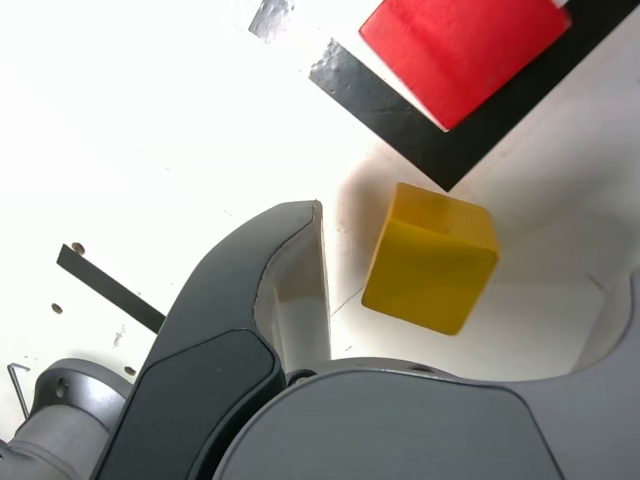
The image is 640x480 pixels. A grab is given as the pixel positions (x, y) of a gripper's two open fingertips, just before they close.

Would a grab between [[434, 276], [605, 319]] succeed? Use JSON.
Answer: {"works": false, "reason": "finger_hits_object"}

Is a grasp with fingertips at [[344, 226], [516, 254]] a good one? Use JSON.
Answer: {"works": true}

